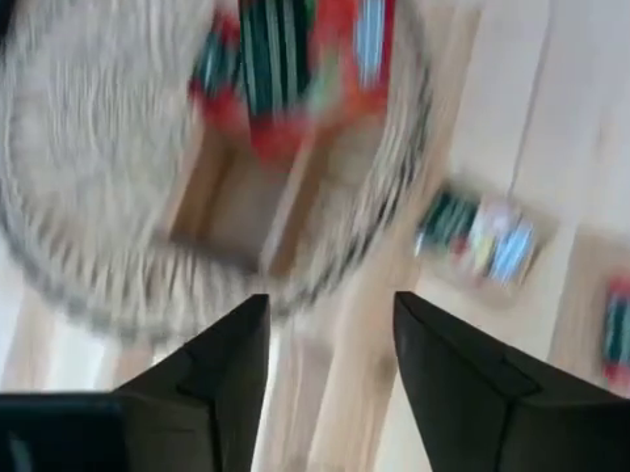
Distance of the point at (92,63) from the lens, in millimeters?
348 millimeters

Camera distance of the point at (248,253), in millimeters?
300 millimeters

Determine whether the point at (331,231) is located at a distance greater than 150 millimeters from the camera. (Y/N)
Y

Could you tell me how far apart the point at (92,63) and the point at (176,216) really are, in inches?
7.3 inches

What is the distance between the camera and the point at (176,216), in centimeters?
26.6 centimeters

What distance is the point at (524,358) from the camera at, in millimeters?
71 millimeters

